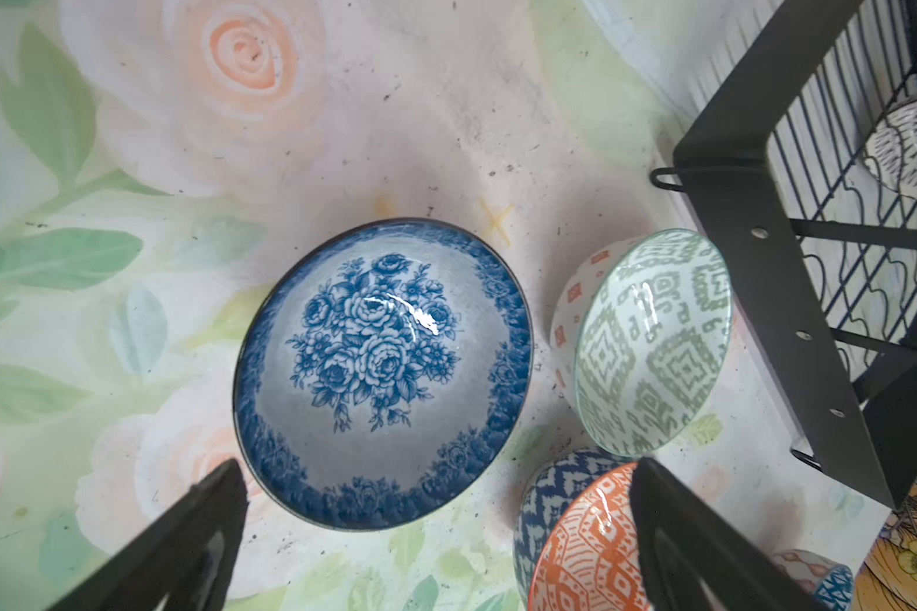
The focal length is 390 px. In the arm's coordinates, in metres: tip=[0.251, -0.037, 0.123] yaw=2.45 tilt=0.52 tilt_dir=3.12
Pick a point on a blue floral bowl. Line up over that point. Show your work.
Blue floral bowl: at (382, 374)
Going straight down, the gripper lands at: (346, 340)
Gap right in the picture ≈ 0.018 m
Gap up in the picture ≈ -0.019 m
Picture right, in the arm's axes = (cos(yaw), sin(yaw)) = (cos(2.45), sin(2.45)) = (-0.770, 0.638)
Picture up, in the arm's axes = (-sin(yaw), cos(yaw)) = (-0.638, -0.770)
Move = gap right · picture right + gap up · picture up = 0.018 · (-0.770, 0.638) + (-0.019) · (-0.638, -0.770) = (-0.002, 0.026) m
Target = tip + move = (0.251, -0.037) + (-0.002, 0.026) = (0.249, -0.011) m
Length of the move = √((-0.002)² + 0.026²) = 0.026 m
Lined up before the move (within 0.02 m)? 0.026 ≥ 0.02, so no
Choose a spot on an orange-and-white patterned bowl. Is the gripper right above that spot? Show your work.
Orange-and-white patterned bowl: at (584, 548)
Going straight down, the gripper lands at: (346, 340)
Gap right in the picture ≈ 0.156 m
Gap up in the picture ≈ -0.160 m
Picture right, in the arm's axes = (cos(yaw), sin(yaw)) = (cos(2.45), sin(2.45)) = (-0.770, 0.638)
Picture up, in the arm's axes = (-sin(yaw), cos(yaw)) = (-0.638, -0.770)
Move = gap right · picture right + gap up · picture up = 0.156 · (-0.770, 0.638) + (-0.160) · (-0.638, -0.770) = (-0.018, 0.223) m
Target = tip + move = (0.251, -0.037) + (-0.018, 0.223) = (0.233, 0.186) m
Length of the move = √((-0.018)² + 0.223²) = 0.224 m
Lined up (within 0.02 m)? 0.224 ≥ 0.02, so no
